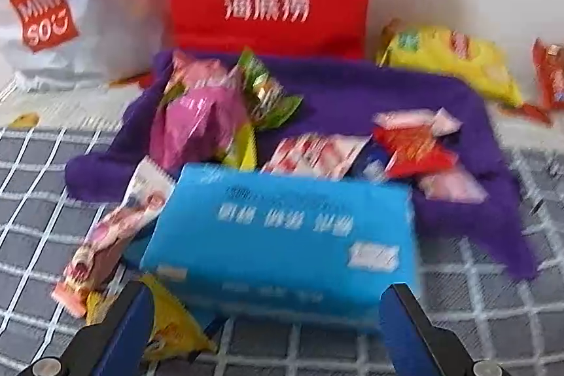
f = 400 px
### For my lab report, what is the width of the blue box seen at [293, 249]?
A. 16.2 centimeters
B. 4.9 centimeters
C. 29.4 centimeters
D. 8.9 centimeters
D

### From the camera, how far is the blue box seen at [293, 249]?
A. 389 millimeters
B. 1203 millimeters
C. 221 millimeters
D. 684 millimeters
C

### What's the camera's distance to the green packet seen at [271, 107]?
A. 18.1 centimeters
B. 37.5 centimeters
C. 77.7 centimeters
B

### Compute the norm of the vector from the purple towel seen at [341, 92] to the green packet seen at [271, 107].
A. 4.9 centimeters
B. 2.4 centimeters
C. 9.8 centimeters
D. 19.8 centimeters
C

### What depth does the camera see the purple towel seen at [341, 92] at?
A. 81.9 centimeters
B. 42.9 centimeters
B

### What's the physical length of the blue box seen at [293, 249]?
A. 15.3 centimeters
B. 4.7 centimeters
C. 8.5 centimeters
A

